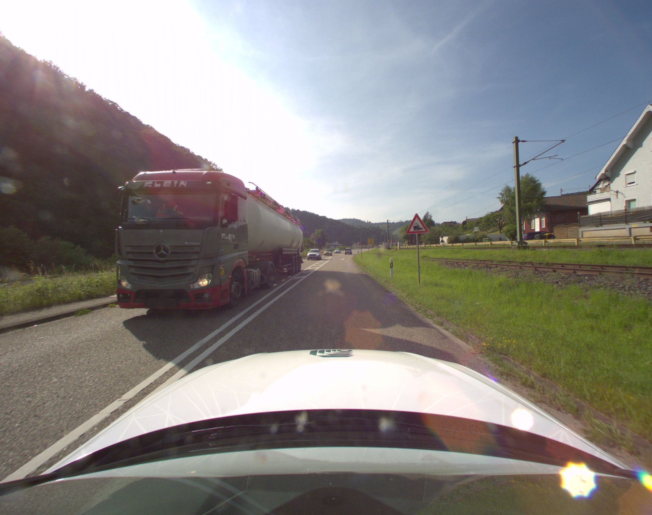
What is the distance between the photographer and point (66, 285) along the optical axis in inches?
338

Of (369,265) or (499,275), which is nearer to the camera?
(499,275)

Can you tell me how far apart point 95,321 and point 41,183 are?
342ft

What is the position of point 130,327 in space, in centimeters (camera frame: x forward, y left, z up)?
(524, 388, -135)

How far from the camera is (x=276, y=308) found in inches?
270

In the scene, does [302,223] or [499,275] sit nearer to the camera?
[499,275]

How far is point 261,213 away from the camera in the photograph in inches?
399

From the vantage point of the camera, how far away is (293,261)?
17.1 m

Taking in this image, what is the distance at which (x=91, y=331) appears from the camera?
5022 mm

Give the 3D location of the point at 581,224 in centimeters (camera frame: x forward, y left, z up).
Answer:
(2776, -2717, 350)

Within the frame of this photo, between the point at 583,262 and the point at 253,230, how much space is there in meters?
11.3

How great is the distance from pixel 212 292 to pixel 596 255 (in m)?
14.7

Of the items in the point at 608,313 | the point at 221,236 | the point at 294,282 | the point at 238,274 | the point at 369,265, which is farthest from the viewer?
the point at 369,265

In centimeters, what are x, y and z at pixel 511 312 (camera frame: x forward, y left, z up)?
(536, -376, -109)

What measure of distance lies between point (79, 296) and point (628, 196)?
42584 mm

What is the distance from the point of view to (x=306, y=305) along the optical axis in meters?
7.20

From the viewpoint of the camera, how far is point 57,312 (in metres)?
6.18

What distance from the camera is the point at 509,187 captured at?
149ft

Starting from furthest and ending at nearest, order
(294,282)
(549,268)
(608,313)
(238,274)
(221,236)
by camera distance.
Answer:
(294,282) > (549,268) > (238,274) > (221,236) > (608,313)

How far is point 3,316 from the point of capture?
5973 mm

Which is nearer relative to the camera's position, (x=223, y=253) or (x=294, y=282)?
(x=223, y=253)

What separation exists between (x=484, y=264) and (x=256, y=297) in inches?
396

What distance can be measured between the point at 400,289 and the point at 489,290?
8.74 feet
